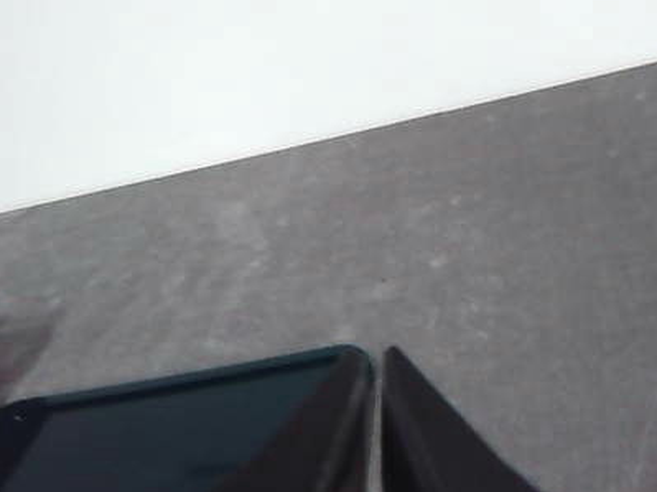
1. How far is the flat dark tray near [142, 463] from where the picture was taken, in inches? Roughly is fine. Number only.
17
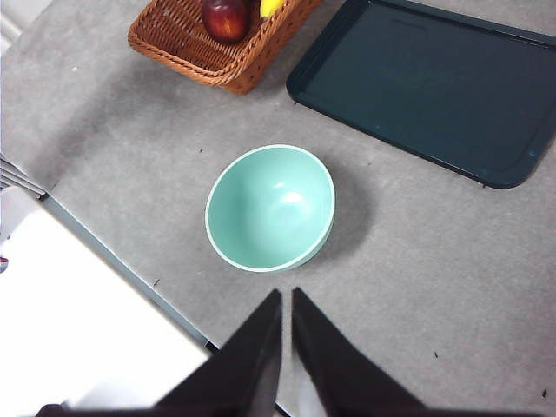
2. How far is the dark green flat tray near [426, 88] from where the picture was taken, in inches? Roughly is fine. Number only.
16
